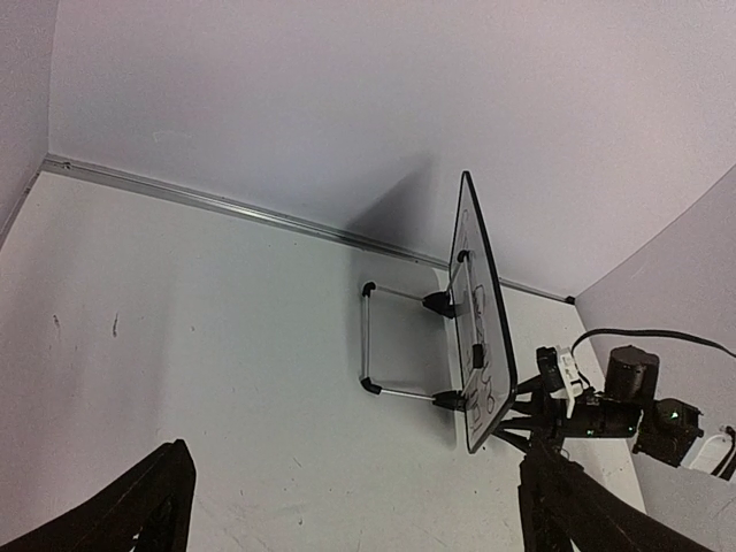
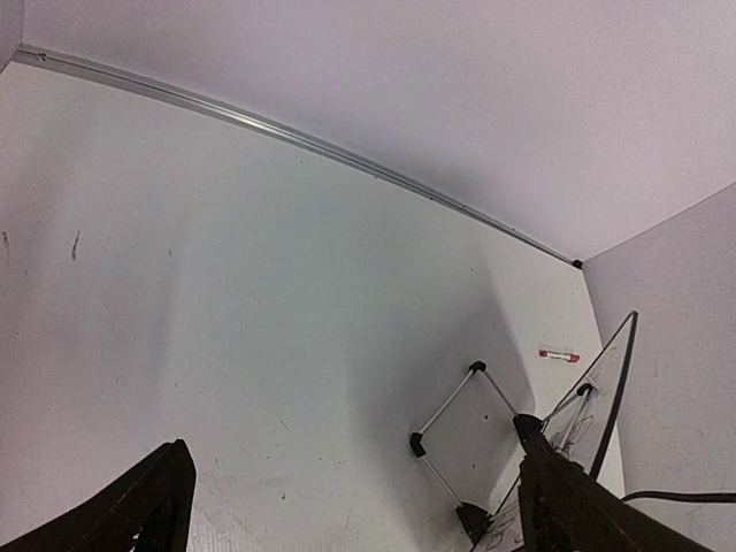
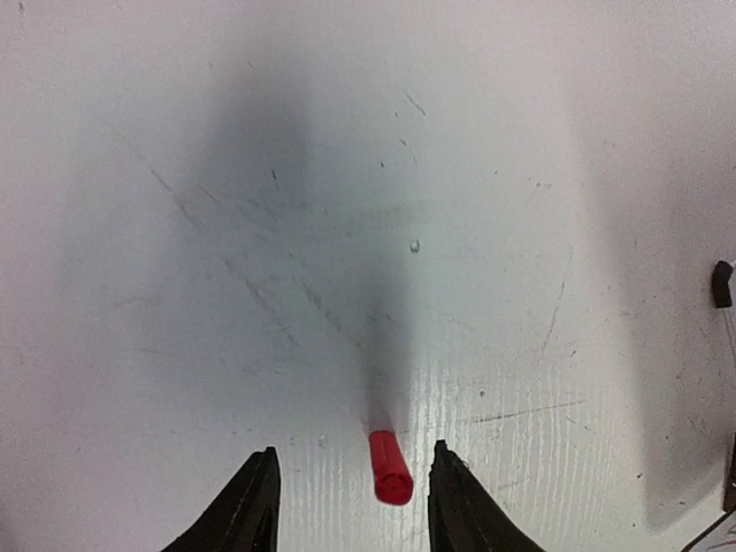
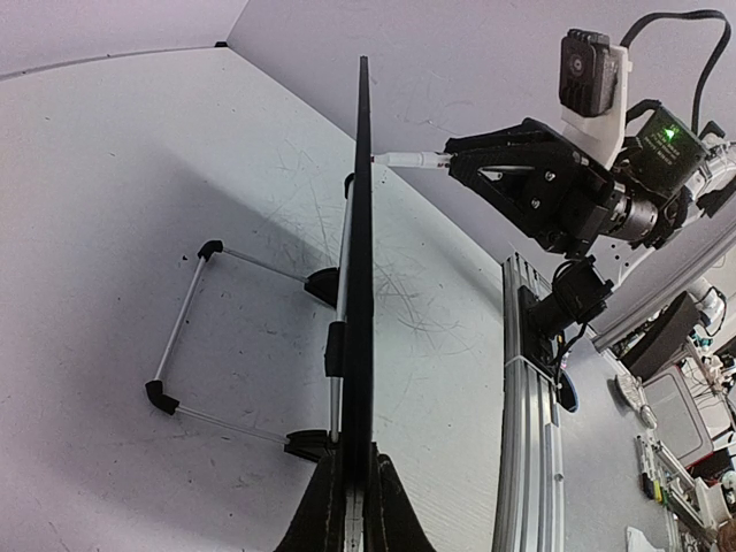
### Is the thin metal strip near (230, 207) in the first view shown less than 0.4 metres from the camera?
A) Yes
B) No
B

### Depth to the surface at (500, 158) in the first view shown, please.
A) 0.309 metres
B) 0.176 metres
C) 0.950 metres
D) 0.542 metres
D

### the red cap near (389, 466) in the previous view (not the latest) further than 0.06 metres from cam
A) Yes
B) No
A

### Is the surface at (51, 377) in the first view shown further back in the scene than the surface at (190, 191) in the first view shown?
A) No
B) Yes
A

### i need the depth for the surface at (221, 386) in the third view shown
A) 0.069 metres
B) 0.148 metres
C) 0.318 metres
B

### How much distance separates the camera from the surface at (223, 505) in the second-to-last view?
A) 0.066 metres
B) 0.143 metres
A

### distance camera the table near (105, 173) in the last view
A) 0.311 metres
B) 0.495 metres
A

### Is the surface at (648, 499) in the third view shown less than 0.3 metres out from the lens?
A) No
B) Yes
B

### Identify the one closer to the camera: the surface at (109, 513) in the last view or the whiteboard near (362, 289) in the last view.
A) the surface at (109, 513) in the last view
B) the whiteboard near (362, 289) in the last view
B

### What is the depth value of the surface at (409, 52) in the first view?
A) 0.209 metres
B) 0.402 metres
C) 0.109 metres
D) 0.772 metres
B

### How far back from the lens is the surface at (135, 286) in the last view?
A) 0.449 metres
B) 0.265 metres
B

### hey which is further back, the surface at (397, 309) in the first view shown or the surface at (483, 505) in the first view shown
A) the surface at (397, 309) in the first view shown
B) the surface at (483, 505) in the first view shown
A

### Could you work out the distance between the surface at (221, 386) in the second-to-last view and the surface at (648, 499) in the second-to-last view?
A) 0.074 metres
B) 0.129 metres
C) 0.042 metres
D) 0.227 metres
D

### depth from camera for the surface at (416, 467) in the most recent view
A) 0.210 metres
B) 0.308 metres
B

